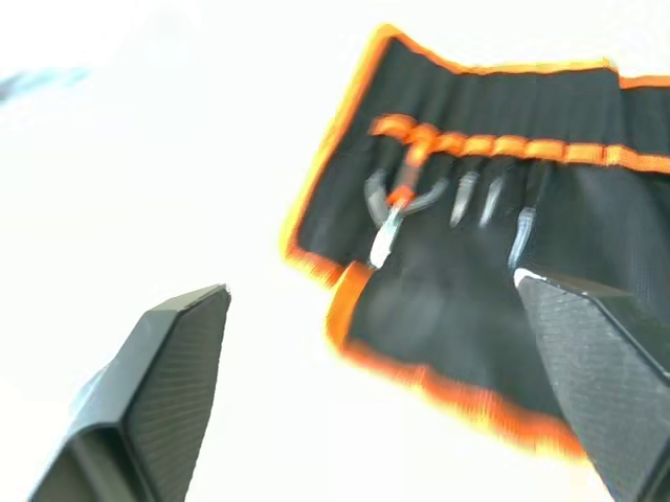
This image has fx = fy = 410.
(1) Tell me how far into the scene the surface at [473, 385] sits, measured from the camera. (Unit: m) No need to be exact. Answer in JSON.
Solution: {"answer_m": 0.14}
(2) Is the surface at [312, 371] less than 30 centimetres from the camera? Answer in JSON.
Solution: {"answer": true}
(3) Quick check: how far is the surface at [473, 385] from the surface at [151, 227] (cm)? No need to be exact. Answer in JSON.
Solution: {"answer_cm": 17}
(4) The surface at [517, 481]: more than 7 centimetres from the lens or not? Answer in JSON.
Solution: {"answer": true}
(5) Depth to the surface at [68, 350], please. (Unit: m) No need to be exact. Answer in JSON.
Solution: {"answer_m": 0.18}
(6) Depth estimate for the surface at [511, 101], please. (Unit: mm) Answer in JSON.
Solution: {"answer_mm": 220}
